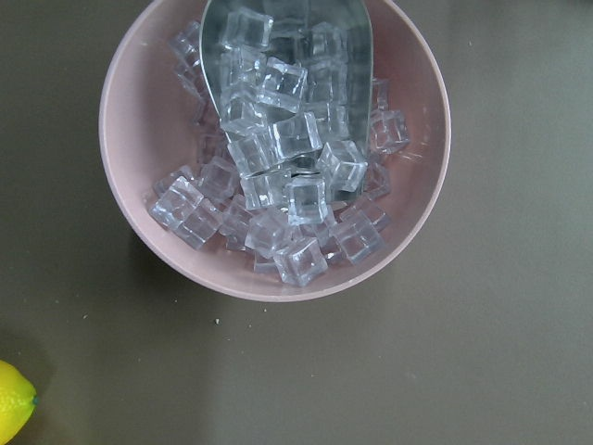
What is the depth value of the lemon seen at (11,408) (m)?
The depth is 0.275 metres.
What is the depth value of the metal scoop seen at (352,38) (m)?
The depth is 0.252 metres.
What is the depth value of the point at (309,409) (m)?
The depth is 0.333 metres.
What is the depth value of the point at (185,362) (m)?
The depth is 0.328 metres.
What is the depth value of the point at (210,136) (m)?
The depth is 0.314 metres.
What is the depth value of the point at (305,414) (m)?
The depth is 0.332 metres.
